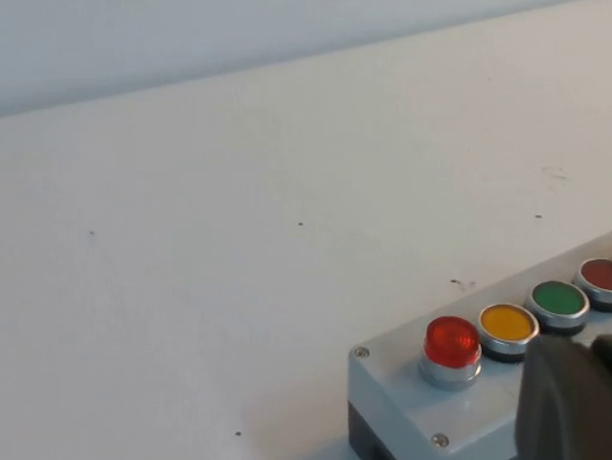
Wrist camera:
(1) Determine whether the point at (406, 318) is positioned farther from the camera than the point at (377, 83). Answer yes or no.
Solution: No
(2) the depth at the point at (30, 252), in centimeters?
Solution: 52.7
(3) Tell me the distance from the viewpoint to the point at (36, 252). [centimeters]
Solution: 52.7
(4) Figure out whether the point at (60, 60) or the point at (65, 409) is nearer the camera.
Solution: point at (65, 409)
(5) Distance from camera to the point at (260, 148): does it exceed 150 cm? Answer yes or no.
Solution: No
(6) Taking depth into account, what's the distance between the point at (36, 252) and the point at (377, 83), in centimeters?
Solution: 37.8
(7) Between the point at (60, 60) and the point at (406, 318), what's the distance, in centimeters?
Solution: 40.2
